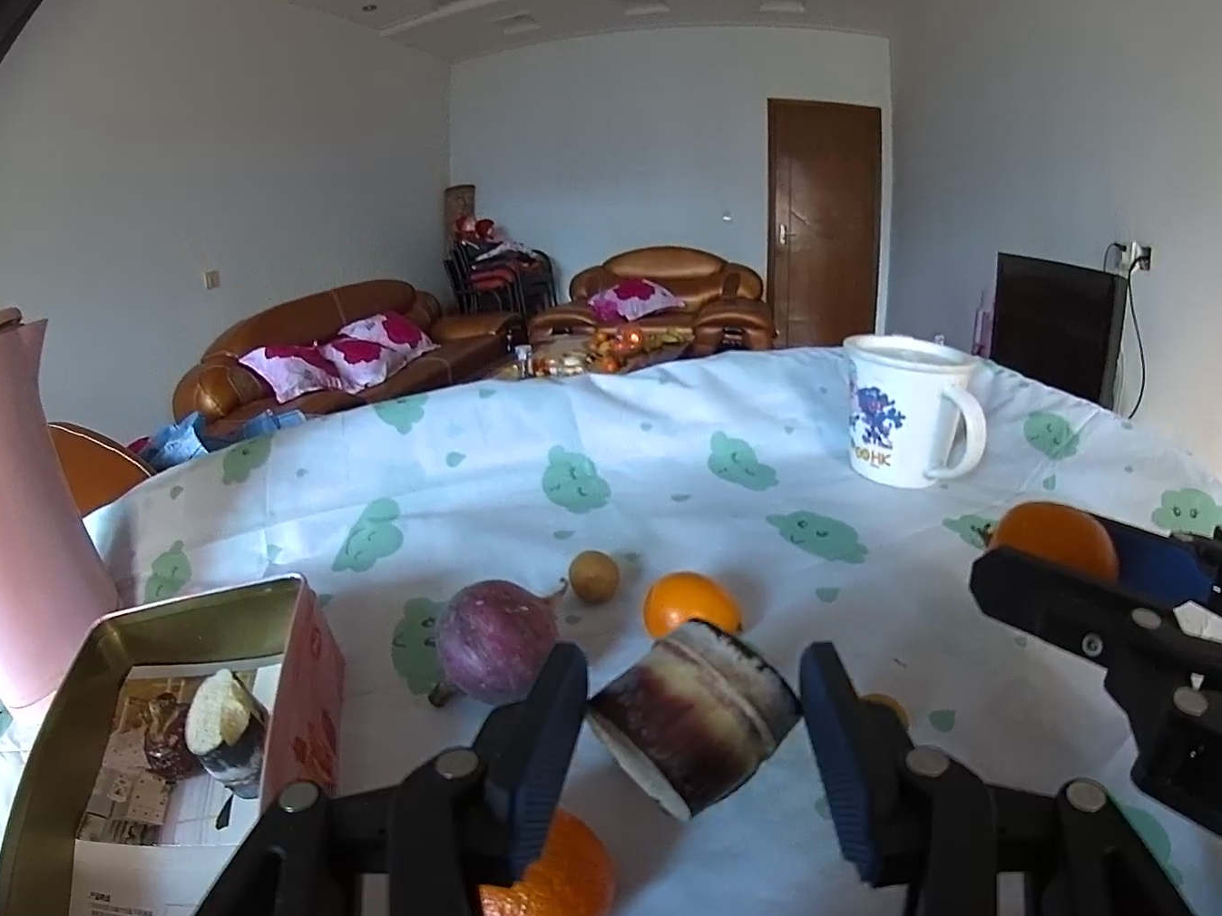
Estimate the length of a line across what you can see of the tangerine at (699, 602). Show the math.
Real size ~ 3.8 cm
Endpoints: (643, 606), (734, 600)
Size in pixels = sqrt((734 - 643)**2 + (606 - 600)**2) = 91 px
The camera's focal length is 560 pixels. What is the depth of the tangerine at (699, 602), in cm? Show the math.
Depth = focal length * real size / size in pixels = 560 * 3.8 / 91 = 23.4 cm
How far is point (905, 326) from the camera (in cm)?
363.4
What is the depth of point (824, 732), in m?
0.096
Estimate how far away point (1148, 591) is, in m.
0.116
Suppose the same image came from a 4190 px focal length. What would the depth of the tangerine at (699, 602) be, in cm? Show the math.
Depth = focal length * real size / size in pixels = 4190 * 3.8 / 91 = 175.0 cm
